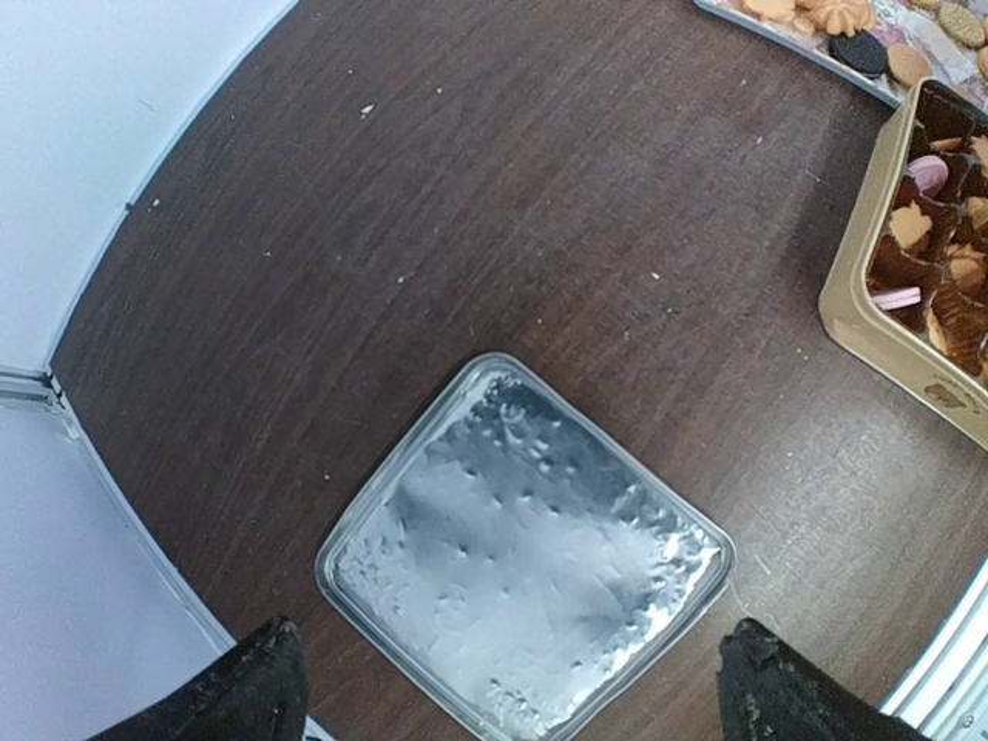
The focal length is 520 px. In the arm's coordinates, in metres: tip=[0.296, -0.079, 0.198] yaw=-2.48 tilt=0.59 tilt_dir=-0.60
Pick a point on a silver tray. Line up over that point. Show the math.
Silver tray: at (513, 559)
Going straight down, the gripper lands at: (583, 529)
Error right in the image ≈ -0.039 m
Error up in the image ≈ -0.018 m
Image right, in the arm's axes = (cos(yaw), sin(yaw)) = (cos(-2.48), sin(-2.48)) = (-0.789, -0.614)
Image up, in the arm's axes = (-sin(yaw), cos(yaw)) = (0.614, -0.789)
Move = error right × image right + error up × image up = -0.039 × (-0.789, -0.614) + (-0.018) × (0.614, -0.789) = (0.020, 0.038) m
Target = tip + move = (0.296, -0.079) + (0.020, 0.038) = (0.316, -0.041) m
Length of the move = √(0.020² + 0.038²) = 0.043 m
Lined up to begin with (within 0.02 m)? 0.043 ≥ 0.02, so no
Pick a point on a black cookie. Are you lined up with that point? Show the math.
Black cookie: at (862, 53)
Going straight down, the gripper lands at: (583, 529)
Error right in the image ≈ 0.216 m
Error up in the image ≈ 0.307 m
Image right, in the arm's axes = (cos(yaw), sin(yaw)) = (cos(-2.48), sin(-2.48)) = (-0.789, -0.614)
Image up, in the arm's axes = (-sin(yaw), cos(yaw)) = (0.614, -0.789)
Move = error right × image right + error up × image up = 0.216 × (-0.789, -0.614) + 0.307 × (0.614, -0.789) = (0.018, -0.375) m
Target = tip + move = (0.296, -0.079) + (0.018, -0.375) = (0.314, -0.454) m
Length of the move = √(0.018² + (-0.375)²) = 0.375 m
Lined up (within 0.02 m)? 0.375 ≥ 0.02, so no
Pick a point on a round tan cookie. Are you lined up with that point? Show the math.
Round tan cookie: at (906, 65)
Going straight down, the gripper lands at: (583, 529)
Error right in the image ≈ 0.259 m
Error up in the image ≈ 0.308 m
Image right, in the arm's axes = (cos(yaw), sin(yaw)) = (cos(-2.48), sin(-2.48)) = (-0.789, -0.614)
Image up, in the arm's axes = (-sin(yaw), cos(yaw)) = (0.614, -0.789)
Move = error right × image right + error up × image up = 0.259 × (-0.789, -0.614) + 0.308 × (0.614, -0.789) = (-0.015, -0.402) m
Target = tip + move = (0.296, -0.079) + (-0.015, -0.402) = (0.281, -0.481) m
Length of the move = √((-0.015)² + (-0.402)²) = 0.402 m
Lined up (within 0.02 m)? 0.402 ≥ 0.02, so no
